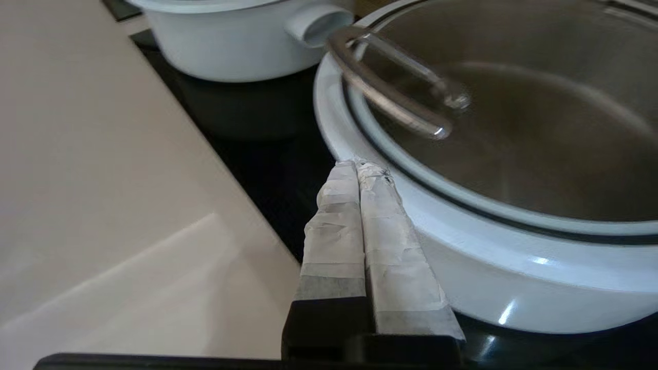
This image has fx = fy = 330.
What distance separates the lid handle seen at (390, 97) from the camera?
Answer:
16.5 centimeters
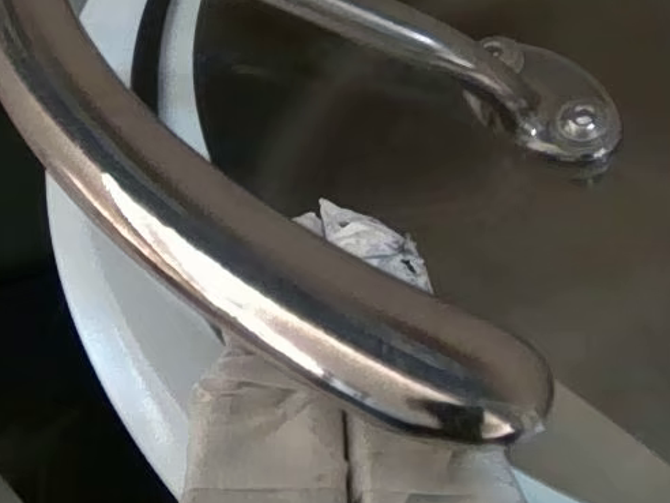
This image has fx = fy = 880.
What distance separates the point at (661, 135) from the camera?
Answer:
29.8 centimeters
